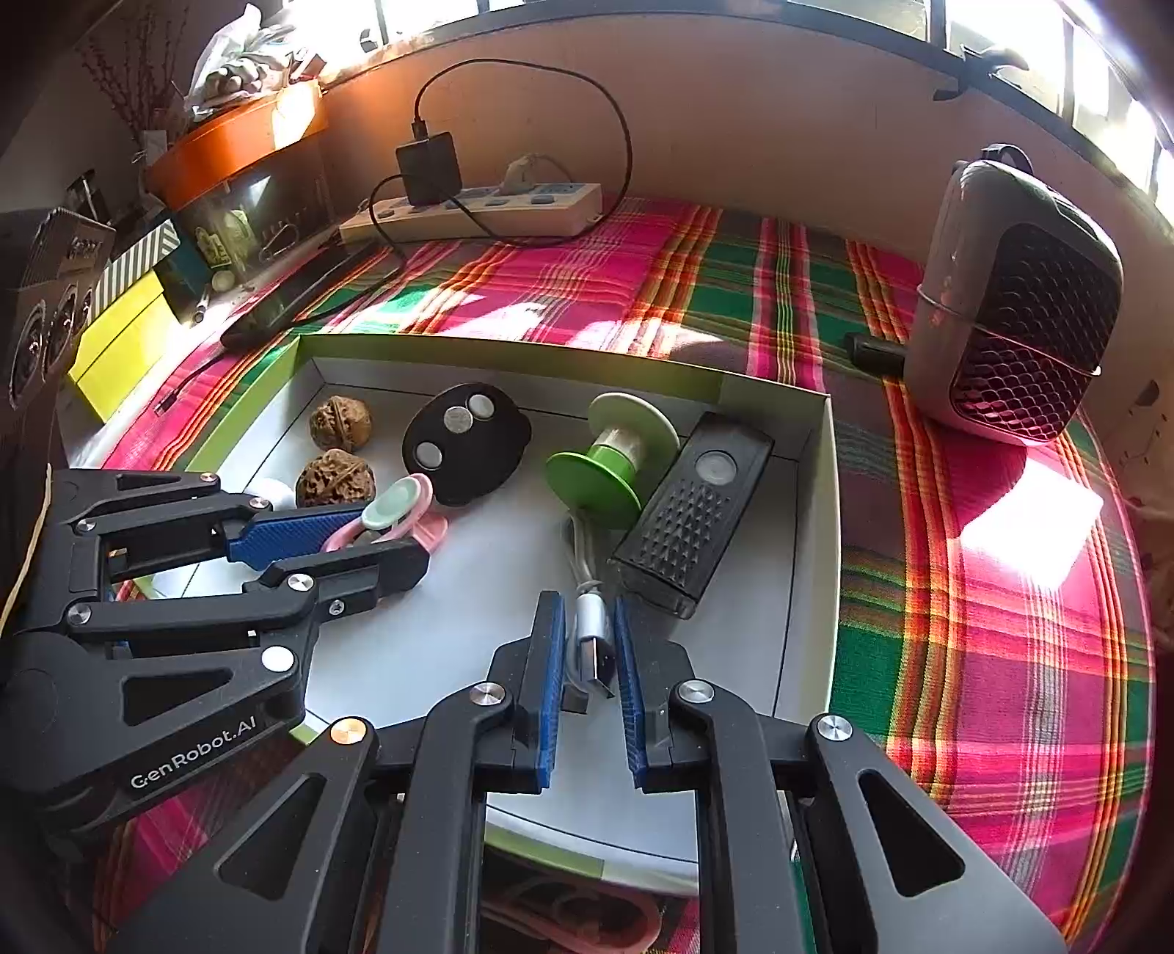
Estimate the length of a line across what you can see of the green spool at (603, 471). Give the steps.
True span ≈ 3.9 cm
Opposite edges: (579, 510), (646, 402)
Span in the image = √((646 - 579)² + (510 - 402)²) = 127 px
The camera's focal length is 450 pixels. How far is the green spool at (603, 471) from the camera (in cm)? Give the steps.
Depth = focal length · true span / span in the image = 450 · 3.9 / 127 = 13.8 cm
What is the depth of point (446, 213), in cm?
31.2
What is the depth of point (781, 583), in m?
0.132
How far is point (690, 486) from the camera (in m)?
0.130
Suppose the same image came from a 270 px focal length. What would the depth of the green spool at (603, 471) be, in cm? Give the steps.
Depth = focal length · true span / span in the image = 270 · 3.9 / 127 = 8.3 cm
